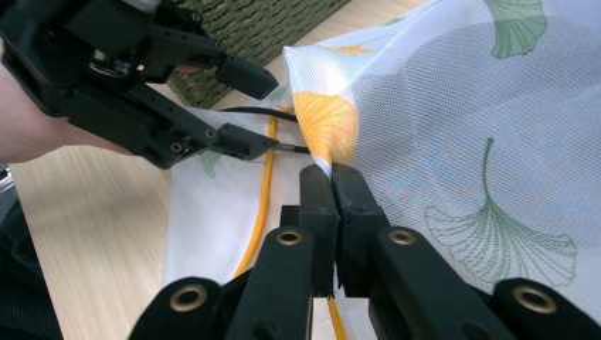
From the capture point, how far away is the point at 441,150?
0.684 feet

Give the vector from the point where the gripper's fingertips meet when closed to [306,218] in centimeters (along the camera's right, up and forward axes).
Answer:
(-0.7, -0.6, -3.4)

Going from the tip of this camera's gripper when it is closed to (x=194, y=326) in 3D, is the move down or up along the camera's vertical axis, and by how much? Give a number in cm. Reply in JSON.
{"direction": "down", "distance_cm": 2.0}

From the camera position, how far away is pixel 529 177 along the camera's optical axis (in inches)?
8.27

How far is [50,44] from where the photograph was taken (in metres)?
0.129

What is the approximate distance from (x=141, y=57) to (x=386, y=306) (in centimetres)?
16.6

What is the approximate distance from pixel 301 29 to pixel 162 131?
20.6 cm

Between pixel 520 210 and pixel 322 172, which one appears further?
pixel 520 210

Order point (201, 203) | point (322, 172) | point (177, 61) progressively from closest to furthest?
point (322, 172) → point (177, 61) → point (201, 203)

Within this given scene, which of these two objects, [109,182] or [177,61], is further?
[109,182]

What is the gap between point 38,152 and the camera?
17.6cm

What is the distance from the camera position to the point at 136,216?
258 millimetres

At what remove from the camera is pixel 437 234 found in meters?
0.197

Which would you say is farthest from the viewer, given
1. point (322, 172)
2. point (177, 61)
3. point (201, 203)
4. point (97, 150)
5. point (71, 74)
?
point (97, 150)

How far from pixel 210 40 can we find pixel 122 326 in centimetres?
21.0

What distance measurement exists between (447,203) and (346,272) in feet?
0.497

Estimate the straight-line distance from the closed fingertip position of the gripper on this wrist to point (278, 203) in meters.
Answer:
0.130

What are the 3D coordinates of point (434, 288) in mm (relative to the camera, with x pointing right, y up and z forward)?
(24, -21, 55)

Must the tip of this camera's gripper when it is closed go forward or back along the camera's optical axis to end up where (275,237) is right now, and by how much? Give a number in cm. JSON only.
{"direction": "back", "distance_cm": 4.1}

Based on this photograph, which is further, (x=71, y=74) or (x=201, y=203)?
(x=201, y=203)

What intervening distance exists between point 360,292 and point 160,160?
138 millimetres

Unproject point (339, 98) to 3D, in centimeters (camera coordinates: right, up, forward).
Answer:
(1.8, 3.2, 13.7)

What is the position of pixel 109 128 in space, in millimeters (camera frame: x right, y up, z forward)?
(-96, 21, 154)

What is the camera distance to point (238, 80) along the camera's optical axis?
0.727 feet

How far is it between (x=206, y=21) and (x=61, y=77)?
138mm

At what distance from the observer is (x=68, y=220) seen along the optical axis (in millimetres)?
269

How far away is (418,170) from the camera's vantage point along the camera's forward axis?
204mm
